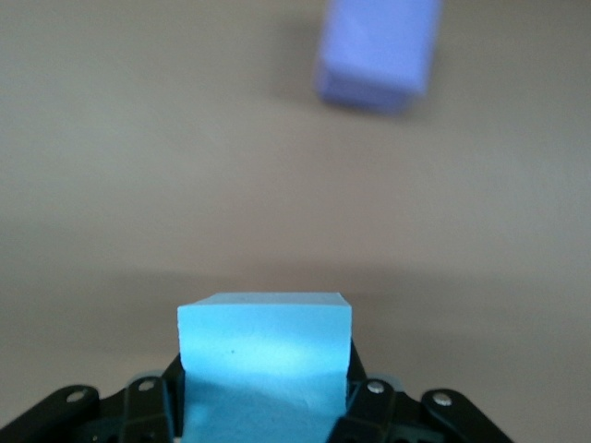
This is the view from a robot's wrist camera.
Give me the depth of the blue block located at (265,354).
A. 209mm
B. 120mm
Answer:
B
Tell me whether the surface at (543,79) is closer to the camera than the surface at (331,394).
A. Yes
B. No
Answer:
B
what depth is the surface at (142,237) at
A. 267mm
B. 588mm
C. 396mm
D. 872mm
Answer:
A
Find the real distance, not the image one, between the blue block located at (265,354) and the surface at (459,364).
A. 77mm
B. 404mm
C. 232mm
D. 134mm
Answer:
C
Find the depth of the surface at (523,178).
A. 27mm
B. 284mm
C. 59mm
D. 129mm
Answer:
B
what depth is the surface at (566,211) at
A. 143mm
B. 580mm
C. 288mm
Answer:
C
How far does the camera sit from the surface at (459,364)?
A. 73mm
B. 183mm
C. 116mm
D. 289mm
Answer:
D
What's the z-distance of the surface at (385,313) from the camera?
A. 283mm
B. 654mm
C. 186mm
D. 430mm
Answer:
A
